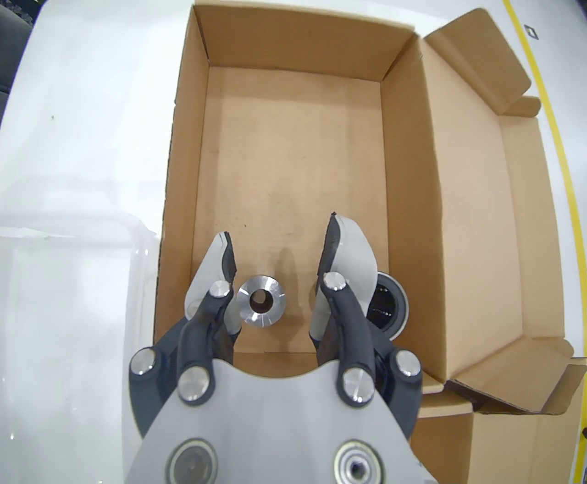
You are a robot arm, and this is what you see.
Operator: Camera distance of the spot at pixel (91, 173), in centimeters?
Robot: 21.8 centimeters
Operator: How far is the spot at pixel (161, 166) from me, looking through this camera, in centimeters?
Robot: 22.6 centimeters
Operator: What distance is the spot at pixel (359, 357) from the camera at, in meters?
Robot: 0.063 meters
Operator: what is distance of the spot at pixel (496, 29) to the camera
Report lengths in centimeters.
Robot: 18.1 centimeters
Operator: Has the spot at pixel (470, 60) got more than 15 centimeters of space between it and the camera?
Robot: yep
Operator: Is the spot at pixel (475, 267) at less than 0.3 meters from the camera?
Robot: yep
